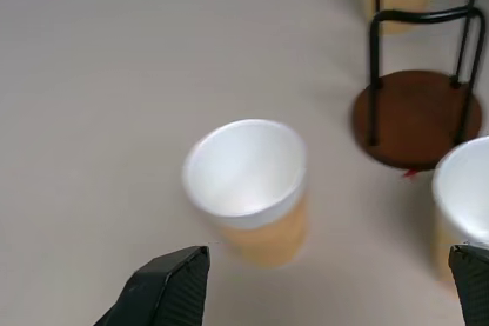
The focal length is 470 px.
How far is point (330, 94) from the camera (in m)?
0.402
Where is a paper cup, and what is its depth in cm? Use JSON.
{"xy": [245, 172], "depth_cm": 30.6}
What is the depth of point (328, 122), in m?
0.386
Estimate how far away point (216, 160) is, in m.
0.294
